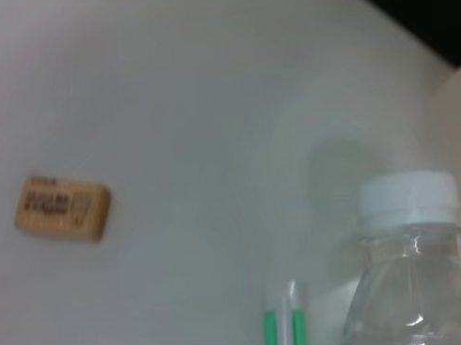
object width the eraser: 2.3 centimetres
